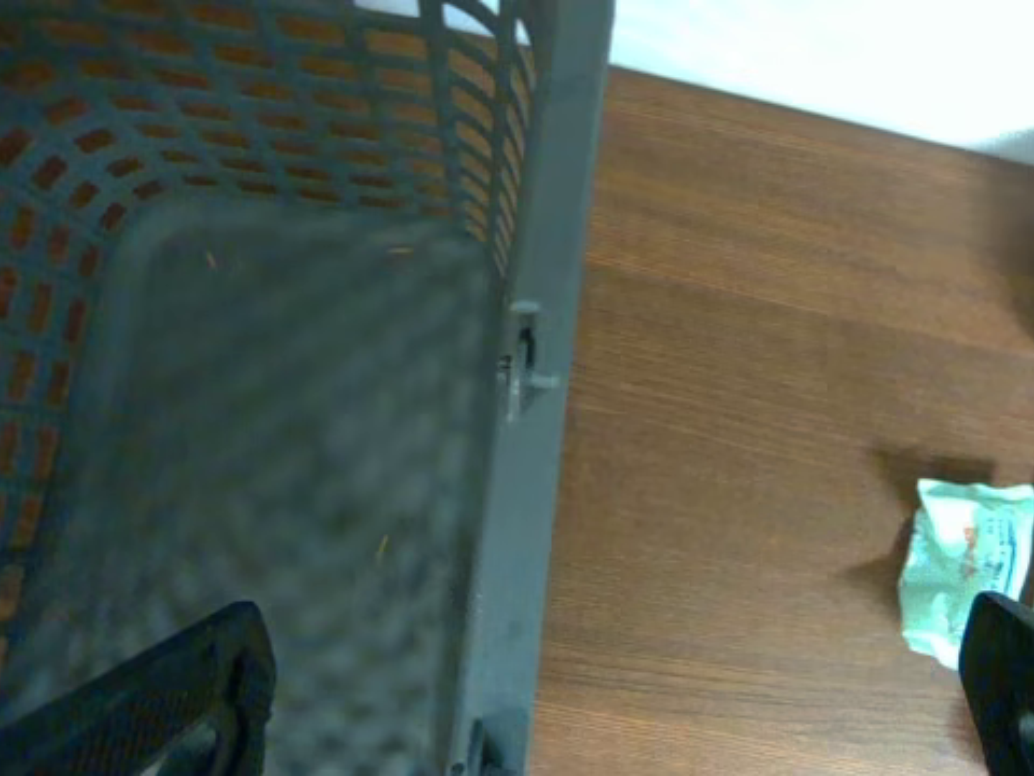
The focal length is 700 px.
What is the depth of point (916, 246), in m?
0.506
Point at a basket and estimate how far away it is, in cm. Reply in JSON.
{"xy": [263, 184], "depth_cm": 41.6}
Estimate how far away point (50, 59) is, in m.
0.308
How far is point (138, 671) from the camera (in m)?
0.073
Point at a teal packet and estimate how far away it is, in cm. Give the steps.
Pixel: (976, 518)
Endpoints: (945, 665), (981, 485)
Size in the image = sqrt((981 - 945)^2 + (665 - 485)^2) = 184 px
Real size ≈ 11.5 cm
Depth = focal length * real size / size in the image = 700 * 11.5 / 184 = 43.8 cm
